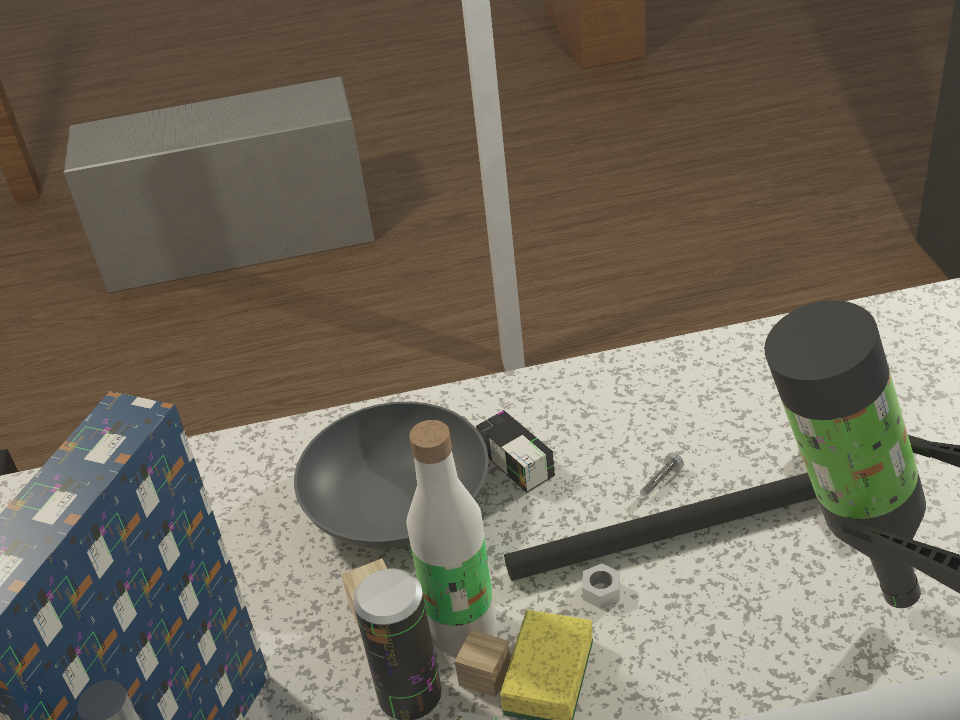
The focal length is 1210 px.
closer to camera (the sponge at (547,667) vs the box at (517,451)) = sponge
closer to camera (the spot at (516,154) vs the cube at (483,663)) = cube at (483,663)
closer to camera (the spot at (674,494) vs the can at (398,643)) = can at (398,643)
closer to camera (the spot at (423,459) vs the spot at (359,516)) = spot at (423,459)
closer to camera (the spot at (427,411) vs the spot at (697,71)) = spot at (427,411)
